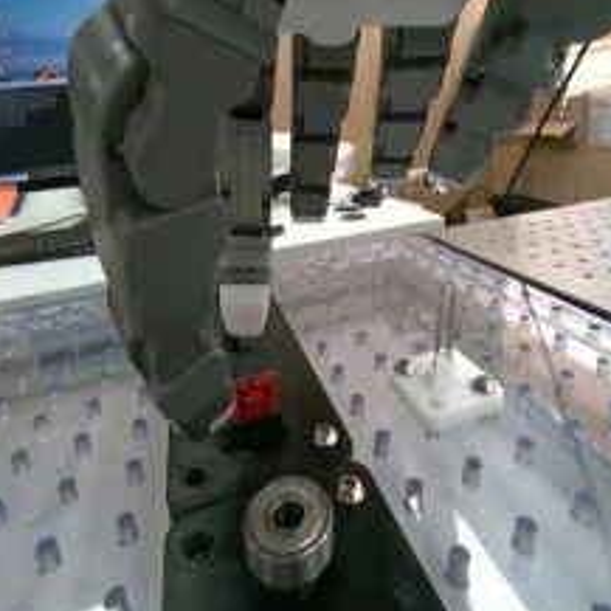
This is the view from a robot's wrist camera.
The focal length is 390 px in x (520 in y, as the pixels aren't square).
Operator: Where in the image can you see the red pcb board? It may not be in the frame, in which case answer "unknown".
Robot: (257, 398)
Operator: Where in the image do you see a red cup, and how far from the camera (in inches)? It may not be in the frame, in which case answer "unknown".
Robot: unknown
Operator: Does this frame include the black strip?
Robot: Yes.
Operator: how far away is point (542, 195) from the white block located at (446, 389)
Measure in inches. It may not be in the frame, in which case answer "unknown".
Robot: 121.7
